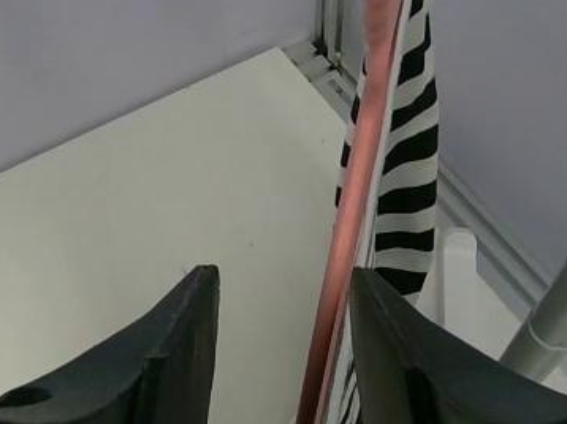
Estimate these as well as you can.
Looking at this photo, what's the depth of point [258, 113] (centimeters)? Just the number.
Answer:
67.4
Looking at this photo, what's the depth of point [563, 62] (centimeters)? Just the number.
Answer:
47.0
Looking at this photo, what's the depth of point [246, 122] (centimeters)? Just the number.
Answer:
66.8
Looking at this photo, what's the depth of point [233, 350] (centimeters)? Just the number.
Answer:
53.5
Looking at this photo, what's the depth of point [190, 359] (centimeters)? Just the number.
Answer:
10.8
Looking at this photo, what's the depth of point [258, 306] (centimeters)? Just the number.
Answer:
55.6
